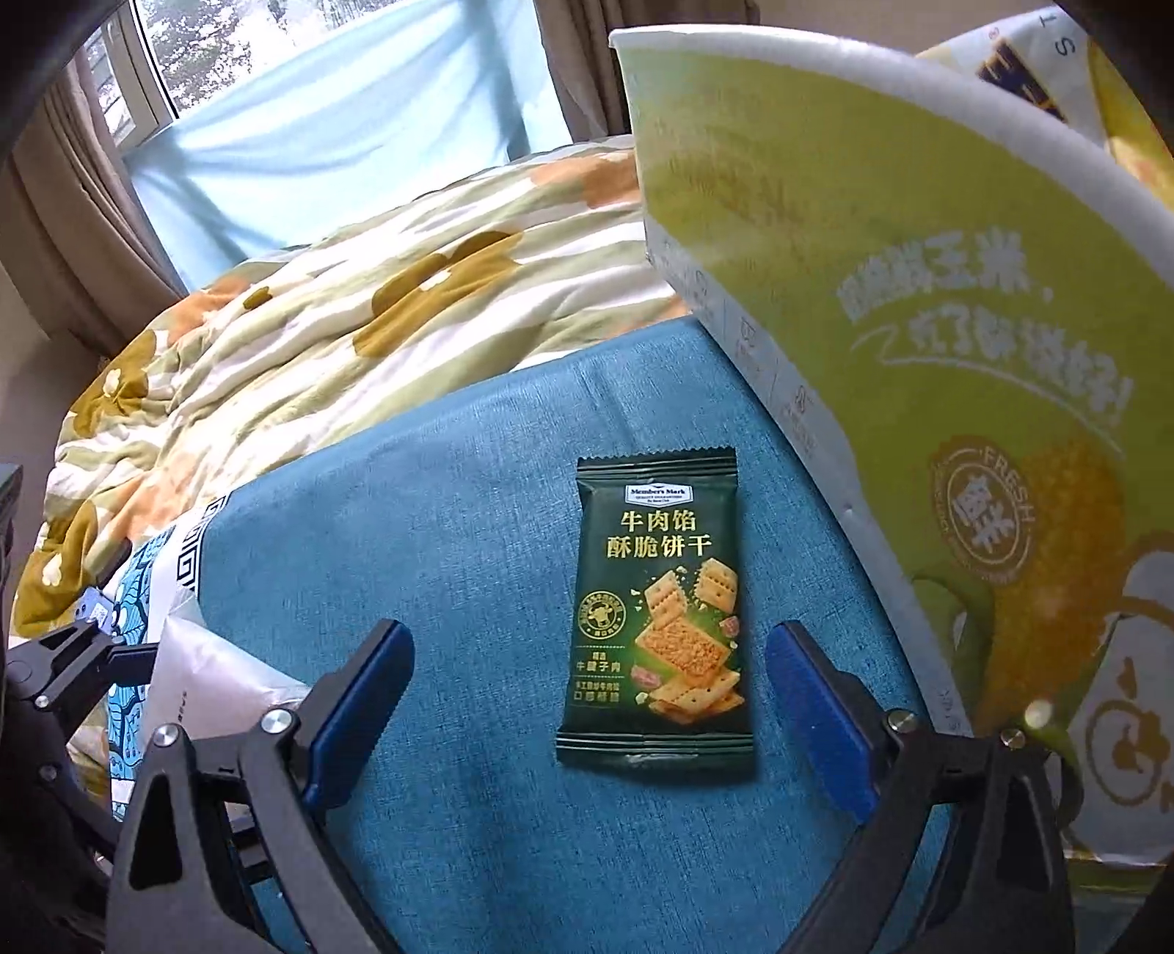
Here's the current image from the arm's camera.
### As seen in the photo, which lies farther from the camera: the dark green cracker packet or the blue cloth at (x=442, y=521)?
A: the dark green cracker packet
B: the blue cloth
B: the blue cloth

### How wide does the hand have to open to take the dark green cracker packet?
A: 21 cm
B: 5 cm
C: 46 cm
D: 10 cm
B: 5 cm

